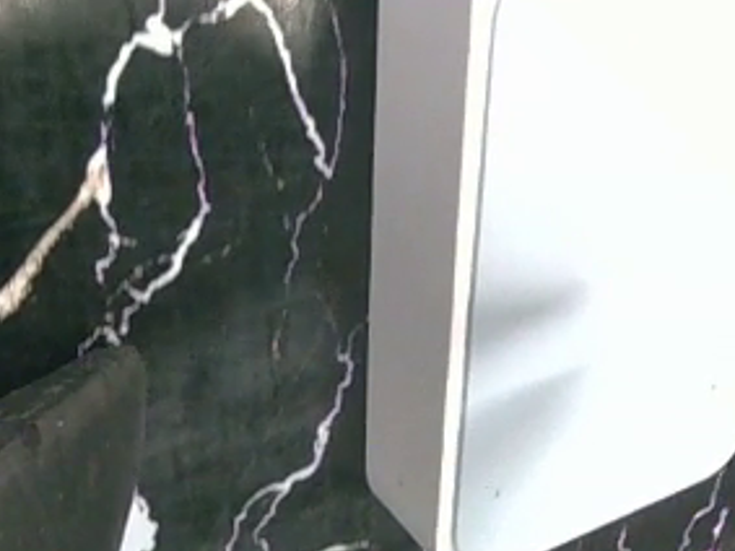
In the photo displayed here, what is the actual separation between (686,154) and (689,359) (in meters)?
0.039

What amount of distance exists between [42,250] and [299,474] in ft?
0.196

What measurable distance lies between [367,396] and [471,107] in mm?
59

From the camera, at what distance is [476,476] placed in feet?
0.550

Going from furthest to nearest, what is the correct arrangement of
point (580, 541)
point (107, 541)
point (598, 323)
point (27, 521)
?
point (580, 541) > point (598, 323) > point (107, 541) > point (27, 521)

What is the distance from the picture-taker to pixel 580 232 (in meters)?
0.155

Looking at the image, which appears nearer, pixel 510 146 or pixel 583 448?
pixel 510 146

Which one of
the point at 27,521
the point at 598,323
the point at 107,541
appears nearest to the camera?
the point at 27,521

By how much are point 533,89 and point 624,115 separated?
0.67 inches

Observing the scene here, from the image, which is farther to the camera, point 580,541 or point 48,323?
point 580,541

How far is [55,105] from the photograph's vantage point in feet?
0.439

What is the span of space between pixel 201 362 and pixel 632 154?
0.220 feet

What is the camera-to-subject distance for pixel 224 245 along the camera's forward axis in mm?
154

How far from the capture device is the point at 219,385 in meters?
0.165

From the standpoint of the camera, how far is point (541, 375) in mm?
165

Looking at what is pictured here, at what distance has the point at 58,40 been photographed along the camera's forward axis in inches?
5.14

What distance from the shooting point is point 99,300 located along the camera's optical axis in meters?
0.148

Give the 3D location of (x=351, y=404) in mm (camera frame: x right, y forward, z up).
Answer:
(-2, 179, -20)

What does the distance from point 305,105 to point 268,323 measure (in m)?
0.033

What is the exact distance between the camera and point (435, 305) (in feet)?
0.502

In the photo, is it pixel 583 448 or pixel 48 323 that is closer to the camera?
pixel 48 323

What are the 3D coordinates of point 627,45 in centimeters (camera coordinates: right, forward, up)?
(3.4, 14.4, 3.0)

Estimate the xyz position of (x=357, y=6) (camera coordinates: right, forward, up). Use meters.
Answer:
(-0.001, 0.148, 0.035)
